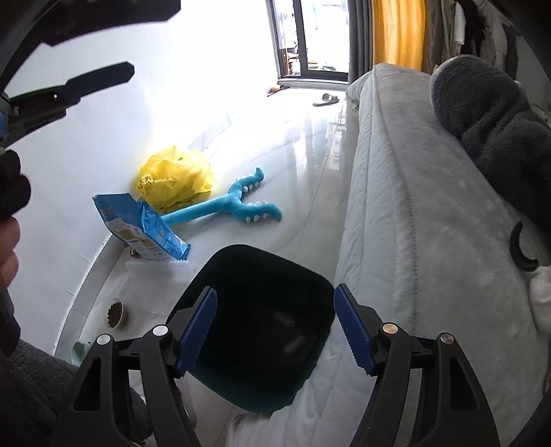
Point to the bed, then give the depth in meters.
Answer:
[413, 220], 0.154 meters

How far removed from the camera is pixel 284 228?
709mm

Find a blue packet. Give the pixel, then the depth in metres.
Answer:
[144,230], 0.477 metres

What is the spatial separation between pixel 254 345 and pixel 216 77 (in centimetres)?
136.5

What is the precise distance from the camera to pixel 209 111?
106.3 cm

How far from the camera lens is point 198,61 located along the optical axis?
0.82 metres

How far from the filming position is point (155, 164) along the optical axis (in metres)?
0.77

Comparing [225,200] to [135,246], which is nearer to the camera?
[135,246]

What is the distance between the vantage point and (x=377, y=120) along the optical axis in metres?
0.32

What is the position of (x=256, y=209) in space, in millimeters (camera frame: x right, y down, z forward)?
(-64, -75, 723)

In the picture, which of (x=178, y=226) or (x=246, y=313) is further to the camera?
(x=178, y=226)

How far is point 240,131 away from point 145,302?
108.0 cm

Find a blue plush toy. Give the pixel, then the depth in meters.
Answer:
(224, 206), 0.752 meters

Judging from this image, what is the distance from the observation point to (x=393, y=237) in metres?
0.16

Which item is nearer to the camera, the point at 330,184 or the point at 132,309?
the point at 132,309

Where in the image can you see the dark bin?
[261,326]

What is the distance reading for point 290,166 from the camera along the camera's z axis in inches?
35.86

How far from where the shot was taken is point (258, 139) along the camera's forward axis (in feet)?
3.61

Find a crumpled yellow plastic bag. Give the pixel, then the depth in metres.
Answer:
(175, 179), 0.751 metres

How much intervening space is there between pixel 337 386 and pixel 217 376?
19.5cm

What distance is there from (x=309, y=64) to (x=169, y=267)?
2.18 m

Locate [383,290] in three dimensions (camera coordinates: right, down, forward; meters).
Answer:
(0.082, 0.044, 0.140)
